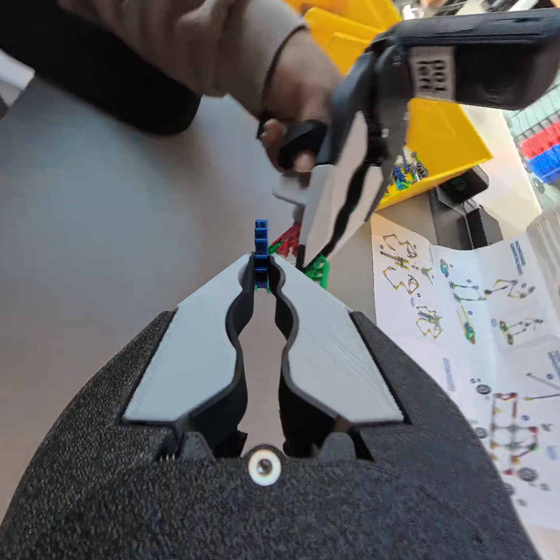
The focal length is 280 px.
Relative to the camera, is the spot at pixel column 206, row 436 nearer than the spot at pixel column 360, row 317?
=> Yes
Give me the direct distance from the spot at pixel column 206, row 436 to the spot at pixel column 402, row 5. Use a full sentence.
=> Measured point to point, the spot at pixel column 206, row 436 and the spot at pixel column 402, row 5 are 444.4 centimetres apart.
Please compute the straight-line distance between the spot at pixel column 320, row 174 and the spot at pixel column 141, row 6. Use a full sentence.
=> The segment joining the spot at pixel column 320, row 174 and the spot at pixel column 141, row 6 has a length of 20.7 centimetres.
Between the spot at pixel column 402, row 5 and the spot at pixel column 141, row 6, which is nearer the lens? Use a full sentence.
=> Of the two, the spot at pixel column 141, row 6 and the spot at pixel column 402, row 5, the one nearest the camera is the spot at pixel column 141, row 6.
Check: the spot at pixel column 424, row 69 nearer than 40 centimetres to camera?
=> Yes
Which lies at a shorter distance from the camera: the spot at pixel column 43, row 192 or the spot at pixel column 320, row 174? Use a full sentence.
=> The nearer to the camera, of the spot at pixel column 43, row 192 and the spot at pixel column 320, row 174, is the spot at pixel column 320, row 174.
